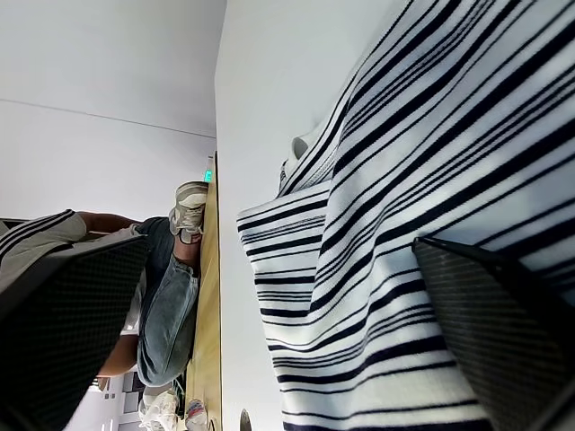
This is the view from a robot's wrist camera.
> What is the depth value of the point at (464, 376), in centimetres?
6.7 centimetres
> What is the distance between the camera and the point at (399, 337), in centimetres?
8.7 centimetres
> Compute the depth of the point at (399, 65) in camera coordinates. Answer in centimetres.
11.9 centimetres
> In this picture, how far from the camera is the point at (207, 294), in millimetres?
560 millimetres
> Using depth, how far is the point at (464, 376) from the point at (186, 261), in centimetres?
79.7 centimetres
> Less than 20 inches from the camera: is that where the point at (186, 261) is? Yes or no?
no
